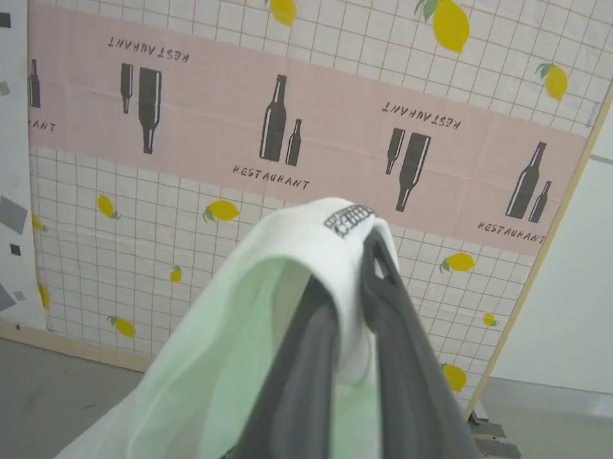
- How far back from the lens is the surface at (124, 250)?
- About 840 mm.
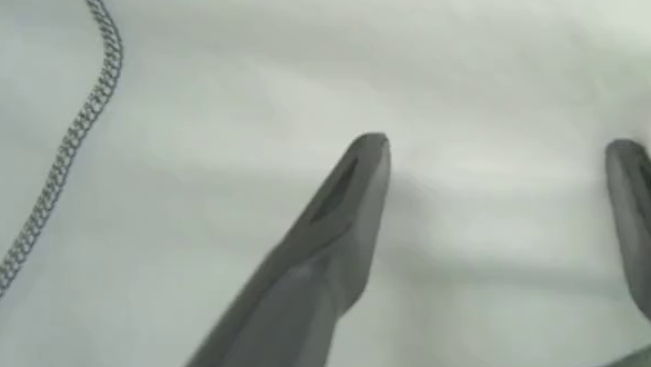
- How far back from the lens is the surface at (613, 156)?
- About 93 mm.
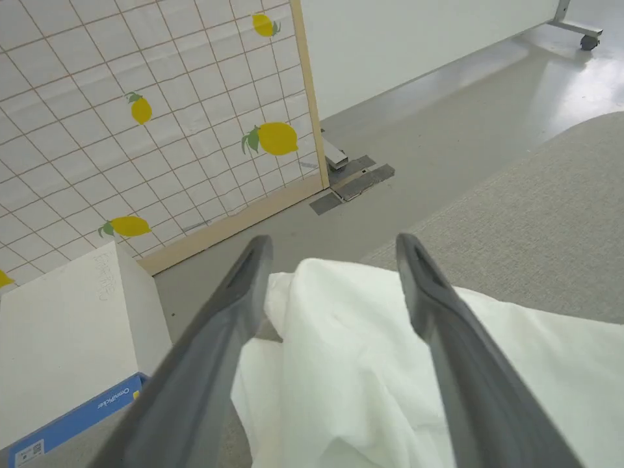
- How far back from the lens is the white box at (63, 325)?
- About 530 mm.
